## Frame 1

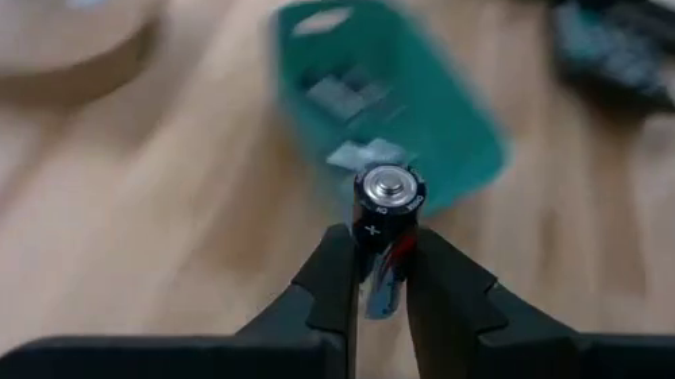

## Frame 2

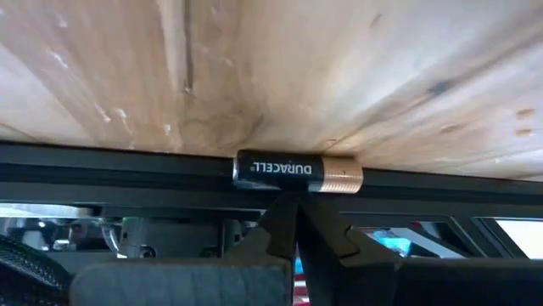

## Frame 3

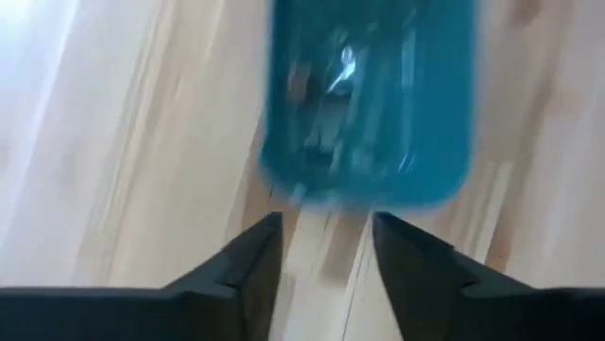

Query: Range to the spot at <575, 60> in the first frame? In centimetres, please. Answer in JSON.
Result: {"estimate_cm": 36.6}
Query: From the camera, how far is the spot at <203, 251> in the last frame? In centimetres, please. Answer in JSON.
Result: {"estimate_cm": 20.2}
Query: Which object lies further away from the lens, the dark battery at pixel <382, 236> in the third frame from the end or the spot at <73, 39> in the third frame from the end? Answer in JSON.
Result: {"estimate": "spot at <73, 39> in the third frame from the end"}
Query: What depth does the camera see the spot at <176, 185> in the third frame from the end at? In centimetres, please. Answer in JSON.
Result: {"estimate_cm": 25.9}
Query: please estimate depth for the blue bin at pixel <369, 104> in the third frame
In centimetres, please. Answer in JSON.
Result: {"estimate_cm": 20.3}
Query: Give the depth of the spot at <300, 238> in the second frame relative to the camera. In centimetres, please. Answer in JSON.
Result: {"estimate_cm": 9.2}
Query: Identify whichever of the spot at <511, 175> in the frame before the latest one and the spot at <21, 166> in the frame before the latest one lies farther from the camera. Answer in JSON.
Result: {"estimate": "spot at <511, 175> in the frame before the latest one"}
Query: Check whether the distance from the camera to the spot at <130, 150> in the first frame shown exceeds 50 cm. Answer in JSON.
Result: {"estimate": false}
